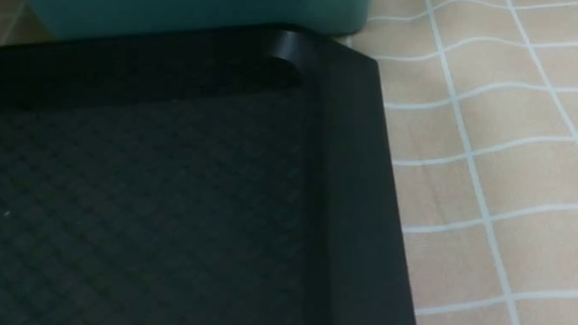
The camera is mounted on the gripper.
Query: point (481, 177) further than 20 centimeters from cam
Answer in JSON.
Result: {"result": true}
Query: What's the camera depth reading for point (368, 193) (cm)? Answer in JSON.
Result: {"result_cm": 28.3}
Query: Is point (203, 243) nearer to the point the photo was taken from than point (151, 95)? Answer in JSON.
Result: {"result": true}
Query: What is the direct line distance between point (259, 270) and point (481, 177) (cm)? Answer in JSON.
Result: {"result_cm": 10.2}
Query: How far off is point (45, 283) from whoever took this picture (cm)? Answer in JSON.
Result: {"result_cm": 30.6}
